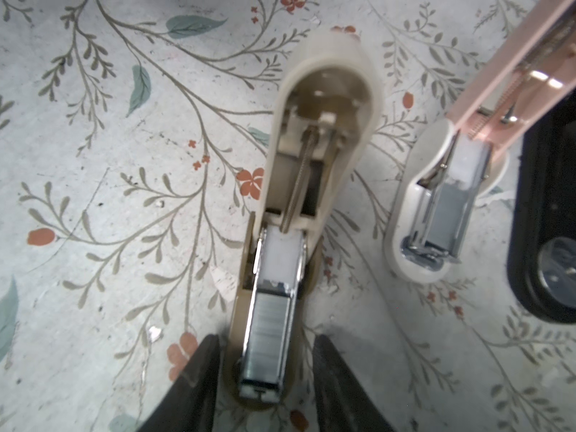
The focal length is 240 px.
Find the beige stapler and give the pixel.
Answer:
(323,112)

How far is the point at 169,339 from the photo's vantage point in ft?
0.31

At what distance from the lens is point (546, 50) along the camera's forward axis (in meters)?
0.09

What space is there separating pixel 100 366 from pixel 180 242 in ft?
0.17

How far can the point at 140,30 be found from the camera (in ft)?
0.39

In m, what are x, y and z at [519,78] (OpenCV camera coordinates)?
(0.085, -0.048, 0.096)

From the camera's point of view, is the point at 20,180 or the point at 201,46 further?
the point at 201,46

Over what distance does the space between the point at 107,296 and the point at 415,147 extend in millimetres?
152

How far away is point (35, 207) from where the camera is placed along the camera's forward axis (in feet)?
0.31

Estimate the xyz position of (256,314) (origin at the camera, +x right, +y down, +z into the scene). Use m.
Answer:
(-0.011, 0.032, 0.083)

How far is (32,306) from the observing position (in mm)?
88

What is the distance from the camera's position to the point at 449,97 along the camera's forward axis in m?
0.14

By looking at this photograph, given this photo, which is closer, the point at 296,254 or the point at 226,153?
the point at 296,254

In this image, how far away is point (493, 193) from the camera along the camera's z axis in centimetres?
13.2

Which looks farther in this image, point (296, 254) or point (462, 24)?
point (462, 24)

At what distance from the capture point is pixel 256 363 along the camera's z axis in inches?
3.24

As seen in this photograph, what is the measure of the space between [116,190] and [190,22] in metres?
0.09

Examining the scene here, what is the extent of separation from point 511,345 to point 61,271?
0.20 metres
